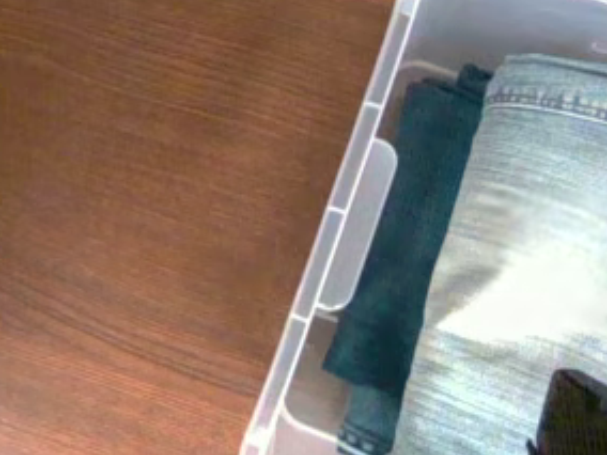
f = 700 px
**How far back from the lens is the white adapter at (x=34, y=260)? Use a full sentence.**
There isn't a white adapter in this view.

